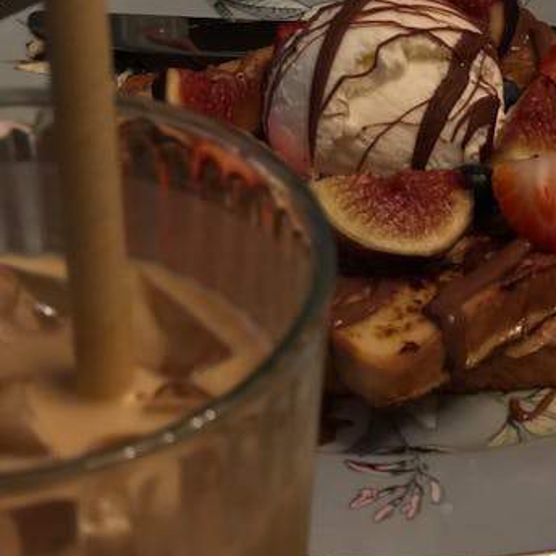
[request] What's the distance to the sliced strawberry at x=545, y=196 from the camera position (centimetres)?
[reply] 51.6
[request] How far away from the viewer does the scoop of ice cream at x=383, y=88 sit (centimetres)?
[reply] 54.2
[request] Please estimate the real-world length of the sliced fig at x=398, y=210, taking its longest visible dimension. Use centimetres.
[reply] 3.5
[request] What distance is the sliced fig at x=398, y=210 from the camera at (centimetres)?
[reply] 51.2
